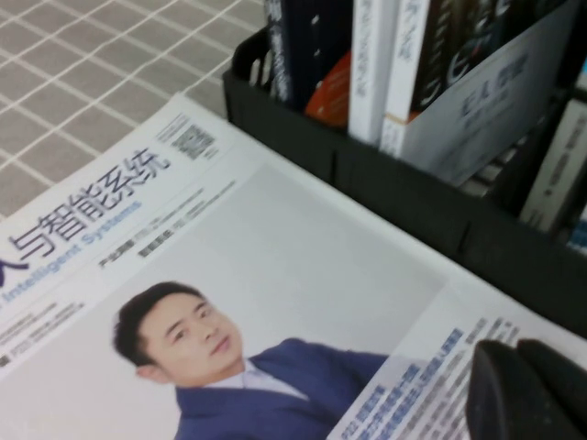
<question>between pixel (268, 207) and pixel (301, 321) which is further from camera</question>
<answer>pixel (268, 207)</answer>
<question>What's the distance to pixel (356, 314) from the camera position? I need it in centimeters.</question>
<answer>28.8</answer>
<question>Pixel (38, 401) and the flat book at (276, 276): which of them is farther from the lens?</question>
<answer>flat book at (276, 276)</answer>
